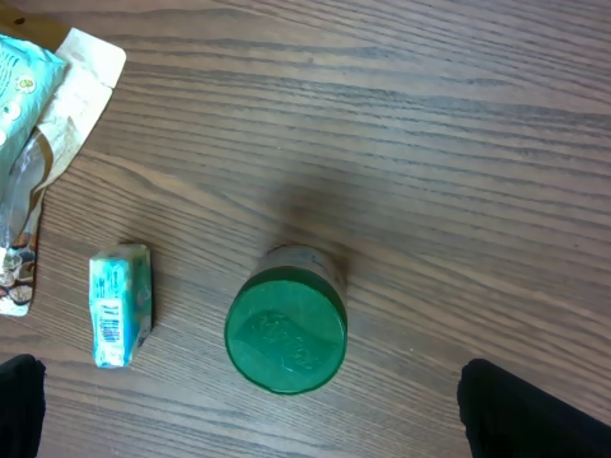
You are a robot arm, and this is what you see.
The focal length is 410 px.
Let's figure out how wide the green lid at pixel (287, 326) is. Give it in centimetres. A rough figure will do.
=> Approximately 6 centimetres.
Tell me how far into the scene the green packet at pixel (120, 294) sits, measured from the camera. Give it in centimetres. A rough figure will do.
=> Approximately 27 centimetres.
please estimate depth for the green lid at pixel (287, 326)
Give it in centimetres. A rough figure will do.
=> Approximately 22 centimetres.
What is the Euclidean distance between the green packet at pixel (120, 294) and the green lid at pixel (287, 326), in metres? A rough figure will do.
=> Approximately 0.12 metres.
